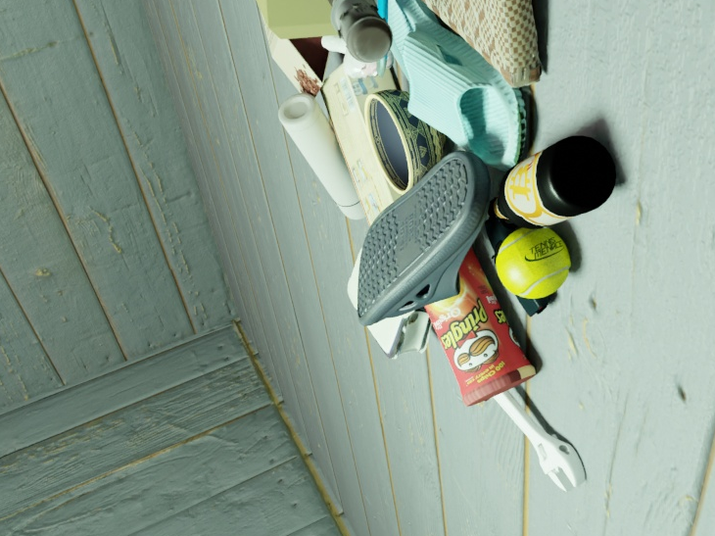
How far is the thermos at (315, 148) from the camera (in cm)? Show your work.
Edges: (288, 98), (364, 217)
Actual size parallel to the image plane: about 19.2 cm
Size in the image = sqrt((364 - 288)^2 + (217 - 98)^2) = 141 px
Focal length: about 900 px
Depth = focal length * actual size / size in the image = 900 * 19.2 / 141 = 122.6 cm
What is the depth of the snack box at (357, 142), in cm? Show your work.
Edges: (346, 61), (391, 203)
Actual size parallel to the image plane: about 18.4 cm
Size in the image = sqrt((391 - 346)^2 + (203 - 61)^2) = 149 px
Depth = focal length * actual size / size in the image = 900 * 18.4 / 149 = 111.1 cm
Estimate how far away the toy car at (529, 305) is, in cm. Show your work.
Edges: (490, 217), (543, 310)
Actual size parallel to the image plane: about 10.6 cm
Size in the image = sqrt((543 - 490)^2 + (310 - 217)^2) = 107 px
Depth = focal length * actual size / size in the image = 900 * 10.6 / 107 = 89.2 cm
